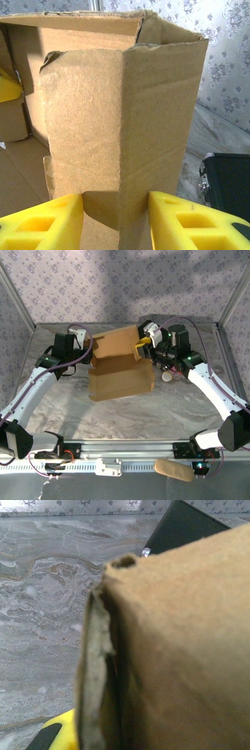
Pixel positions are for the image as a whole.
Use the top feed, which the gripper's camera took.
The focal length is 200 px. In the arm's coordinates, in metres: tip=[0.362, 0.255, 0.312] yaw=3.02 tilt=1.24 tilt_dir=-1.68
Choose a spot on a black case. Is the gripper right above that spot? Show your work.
Black case: at (248, 192)
Where the gripper would land: (116, 202)
Offset right in the image ≈ 0.199 m
Offset up in the image ≈ 0.109 m
Image right, in the arm's axes = (cos(yaw), sin(yaw)) = (cos(3.02), sin(3.02)) = (-0.993, 0.121)
Image up, in the arm's axes = (-sin(yaw), cos(yaw)) = (-0.121, -0.993)
Move = offset right × image right + offset up × image up = 0.199 × (-0.993, 0.121) + 0.109 × (-0.121, -0.993) = (-0.211, -0.084) m
Target = tip + move = (0.362, 0.255) + (-0.211, -0.084) = (0.151, 0.171) m
Length of the move = √((-0.211)² + (-0.084)²) = 0.227 m
Lined up (within 0.02 m)? 0.227 ≥ 0.02, so no
